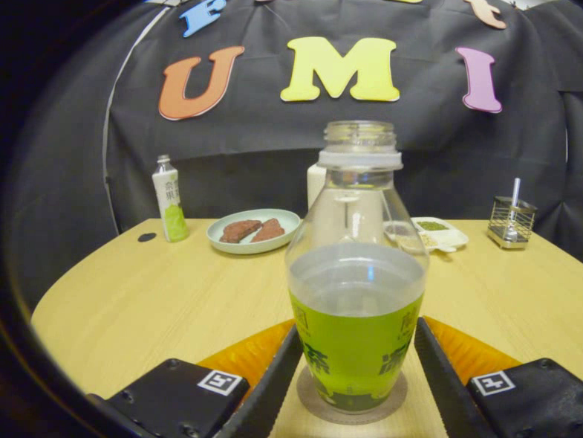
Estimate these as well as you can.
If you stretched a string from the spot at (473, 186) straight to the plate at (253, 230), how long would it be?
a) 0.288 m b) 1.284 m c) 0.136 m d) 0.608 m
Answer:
d
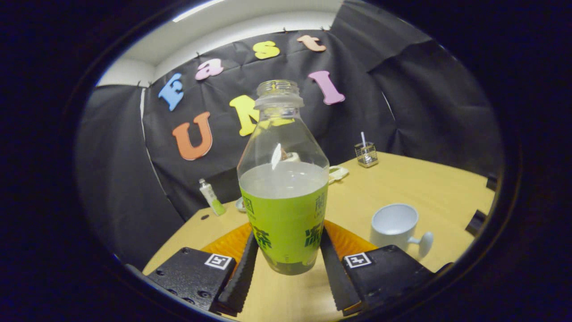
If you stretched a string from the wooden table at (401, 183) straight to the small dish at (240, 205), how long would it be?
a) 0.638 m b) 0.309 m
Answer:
a
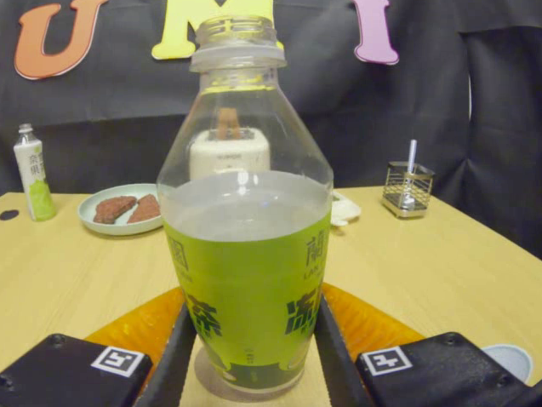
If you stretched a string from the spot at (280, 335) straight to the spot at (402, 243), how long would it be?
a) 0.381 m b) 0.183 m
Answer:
a
